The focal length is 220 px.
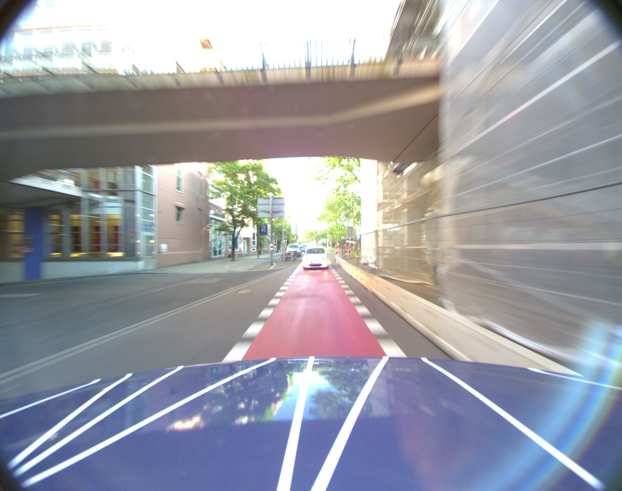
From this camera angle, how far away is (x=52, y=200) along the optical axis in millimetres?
12666

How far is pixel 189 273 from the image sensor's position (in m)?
13.9

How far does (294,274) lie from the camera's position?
42.2 feet

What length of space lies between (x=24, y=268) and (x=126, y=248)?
553cm

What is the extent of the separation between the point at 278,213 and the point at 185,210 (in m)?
8.13

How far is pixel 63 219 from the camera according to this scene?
49.9 ft

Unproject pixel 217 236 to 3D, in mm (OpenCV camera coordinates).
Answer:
(-10629, -1236, 24532)

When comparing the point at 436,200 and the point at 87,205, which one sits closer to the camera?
the point at 436,200

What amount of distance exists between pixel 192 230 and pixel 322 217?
45.2 metres

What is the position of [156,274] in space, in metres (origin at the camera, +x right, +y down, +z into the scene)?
(-9.37, 1.62, 13.16)

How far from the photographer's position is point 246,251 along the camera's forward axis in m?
34.7

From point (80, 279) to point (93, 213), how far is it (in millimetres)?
4637

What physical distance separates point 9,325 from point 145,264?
10087 mm

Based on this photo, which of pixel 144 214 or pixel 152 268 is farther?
pixel 144 214

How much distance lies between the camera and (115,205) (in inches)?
592

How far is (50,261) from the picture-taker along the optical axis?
1360cm

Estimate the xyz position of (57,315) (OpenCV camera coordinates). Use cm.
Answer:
(-655, 175, 562)

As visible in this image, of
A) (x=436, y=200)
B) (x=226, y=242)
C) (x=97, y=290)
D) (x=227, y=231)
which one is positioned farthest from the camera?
(x=226, y=242)

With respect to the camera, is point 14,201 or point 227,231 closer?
point 14,201

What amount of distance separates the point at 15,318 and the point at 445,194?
1063cm

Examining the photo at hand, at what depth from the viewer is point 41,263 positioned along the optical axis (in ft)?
44.9

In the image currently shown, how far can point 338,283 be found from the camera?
9060 mm

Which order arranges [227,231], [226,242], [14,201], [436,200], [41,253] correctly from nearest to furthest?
1. [436,200]
2. [14,201]
3. [41,253]
4. [227,231]
5. [226,242]
